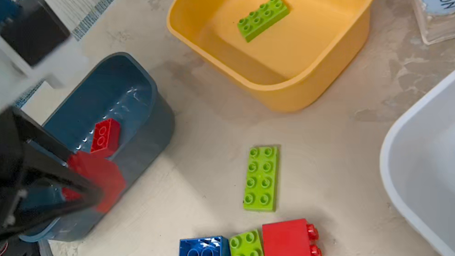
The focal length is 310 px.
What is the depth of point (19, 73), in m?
0.185
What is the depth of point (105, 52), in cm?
60.0
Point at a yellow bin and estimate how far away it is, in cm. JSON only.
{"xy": [288, 64], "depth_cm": 38.3}
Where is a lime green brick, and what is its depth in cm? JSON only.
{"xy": [245, 246], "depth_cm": 29.8}
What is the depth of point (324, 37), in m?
0.373
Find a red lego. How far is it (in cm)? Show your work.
Position in the image: (291, 251)
Endpoints: (263, 246), (312, 241)
Apparent size = √((312 − 263)² + (246 − 241)²) = 49 px
Real size ≈ 4.2 cm
Depth = focal length × real size / apparent size = 310 × 4.2 / 49 = 26.6 cm
